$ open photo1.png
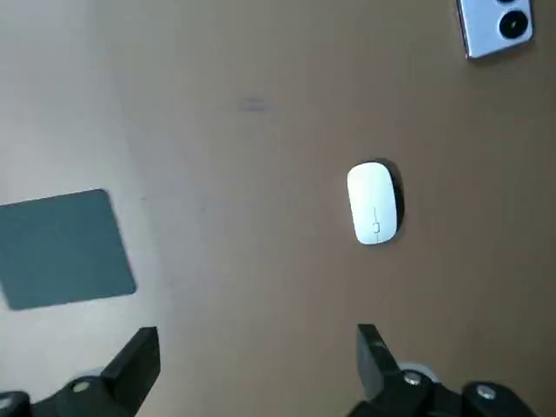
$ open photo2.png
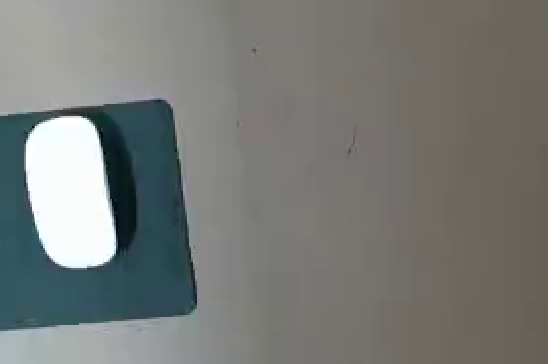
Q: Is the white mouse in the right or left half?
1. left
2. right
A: 1
